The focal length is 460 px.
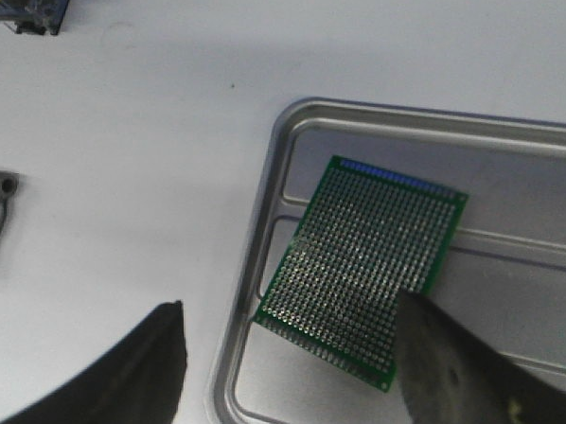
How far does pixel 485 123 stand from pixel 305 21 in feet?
0.34

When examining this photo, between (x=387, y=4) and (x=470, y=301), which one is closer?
(x=470, y=301)

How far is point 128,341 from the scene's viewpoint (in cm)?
9.3

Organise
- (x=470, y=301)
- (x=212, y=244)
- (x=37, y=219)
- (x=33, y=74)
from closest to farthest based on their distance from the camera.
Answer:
1. (x=470, y=301)
2. (x=212, y=244)
3. (x=37, y=219)
4. (x=33, y=74)

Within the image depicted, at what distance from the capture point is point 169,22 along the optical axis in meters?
0.26

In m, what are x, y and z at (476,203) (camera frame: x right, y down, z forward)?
(0.080, -0.003, 0.194)

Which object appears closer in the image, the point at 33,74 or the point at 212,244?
the point at 212,244

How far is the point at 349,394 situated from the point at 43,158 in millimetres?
192

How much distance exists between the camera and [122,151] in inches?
9.37

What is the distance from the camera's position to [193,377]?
200 millimetres

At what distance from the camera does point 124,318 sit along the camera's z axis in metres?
0.21

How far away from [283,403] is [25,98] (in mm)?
213

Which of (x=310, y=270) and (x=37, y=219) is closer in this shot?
(x=310, y=270)

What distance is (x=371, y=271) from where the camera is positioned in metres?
0.19

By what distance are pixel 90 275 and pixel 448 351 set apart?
0.18m

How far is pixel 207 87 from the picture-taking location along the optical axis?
0.24 metres

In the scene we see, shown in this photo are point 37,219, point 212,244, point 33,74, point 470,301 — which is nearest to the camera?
point 470,301

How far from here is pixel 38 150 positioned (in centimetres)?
24.9

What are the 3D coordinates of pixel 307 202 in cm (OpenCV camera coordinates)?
(1.1, -0.4, 20.9)

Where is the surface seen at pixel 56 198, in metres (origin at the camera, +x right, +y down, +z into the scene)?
(-0.115, -0.007, 0.238)

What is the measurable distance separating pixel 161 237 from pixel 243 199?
0.04 metres

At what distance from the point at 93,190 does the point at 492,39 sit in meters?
0.20

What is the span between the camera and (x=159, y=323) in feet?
0.33
